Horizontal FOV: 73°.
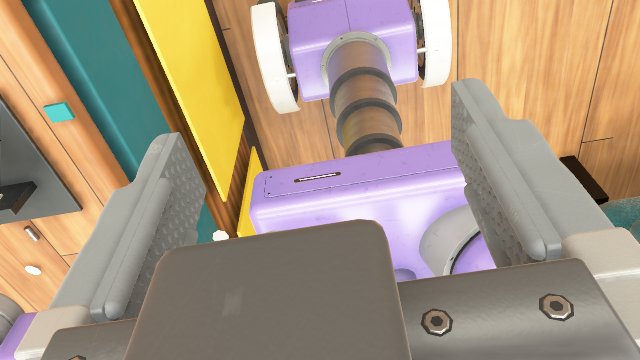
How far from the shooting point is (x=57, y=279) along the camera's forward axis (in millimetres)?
848

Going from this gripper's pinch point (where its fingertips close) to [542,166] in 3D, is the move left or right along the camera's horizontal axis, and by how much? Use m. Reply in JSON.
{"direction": "right", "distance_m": 0.054}

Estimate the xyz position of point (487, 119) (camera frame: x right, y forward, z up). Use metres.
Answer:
(0.048, 0.122, 0.017)

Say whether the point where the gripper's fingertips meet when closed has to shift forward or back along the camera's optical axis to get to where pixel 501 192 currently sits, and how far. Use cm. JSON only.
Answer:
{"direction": "back", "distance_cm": 5.6}

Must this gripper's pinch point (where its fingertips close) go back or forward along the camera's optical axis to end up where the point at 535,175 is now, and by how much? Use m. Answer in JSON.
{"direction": "back", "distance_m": 0.057}

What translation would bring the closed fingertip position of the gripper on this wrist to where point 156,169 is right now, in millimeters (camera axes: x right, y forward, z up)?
(-51, -21, -11)

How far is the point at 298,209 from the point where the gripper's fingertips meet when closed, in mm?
413

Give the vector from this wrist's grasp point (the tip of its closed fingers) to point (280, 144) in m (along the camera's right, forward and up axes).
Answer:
(-0.164, 1.641, 0.133)

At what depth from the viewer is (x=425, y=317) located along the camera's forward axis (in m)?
0.067

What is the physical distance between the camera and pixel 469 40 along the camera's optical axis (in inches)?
60.63

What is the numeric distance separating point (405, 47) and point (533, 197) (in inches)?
45.17

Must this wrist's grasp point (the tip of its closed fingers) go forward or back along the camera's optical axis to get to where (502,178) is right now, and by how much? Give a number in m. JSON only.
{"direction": "back", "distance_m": 0.054}

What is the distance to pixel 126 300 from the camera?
10.0cm

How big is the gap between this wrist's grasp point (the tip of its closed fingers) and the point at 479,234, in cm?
43.8

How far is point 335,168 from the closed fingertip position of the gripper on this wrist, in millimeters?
444

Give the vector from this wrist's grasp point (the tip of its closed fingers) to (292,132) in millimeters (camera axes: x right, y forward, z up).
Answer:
(-112, 1606, 180)

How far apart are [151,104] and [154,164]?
0.787 m

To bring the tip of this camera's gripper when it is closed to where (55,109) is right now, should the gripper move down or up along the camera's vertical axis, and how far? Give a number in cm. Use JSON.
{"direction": "up", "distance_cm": 8.5}

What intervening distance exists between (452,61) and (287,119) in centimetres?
66.3

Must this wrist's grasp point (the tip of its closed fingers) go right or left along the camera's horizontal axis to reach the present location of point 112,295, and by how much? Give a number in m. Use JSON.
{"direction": "left", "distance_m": 0.047}
